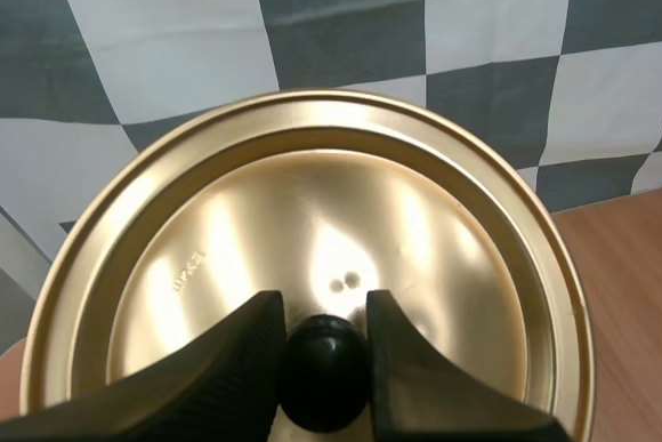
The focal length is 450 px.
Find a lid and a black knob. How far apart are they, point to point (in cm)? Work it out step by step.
Lid: pixel (323, 197), depth: about 15.7 cm
Black knob: pixel (323, 379), depth: about 11.3 cm
Offset in the image plane: about 4.7 cm
Depth offset = 15.7 - 11.3 = 4.4 cm
Distance = sqrt(offset in the image plane^2 + depth offset^2) = sqrt(4.7^2 + 4.4^2) = 6.4 cm
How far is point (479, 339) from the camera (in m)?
0.15
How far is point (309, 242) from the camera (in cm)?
15.3
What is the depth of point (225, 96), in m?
0.44
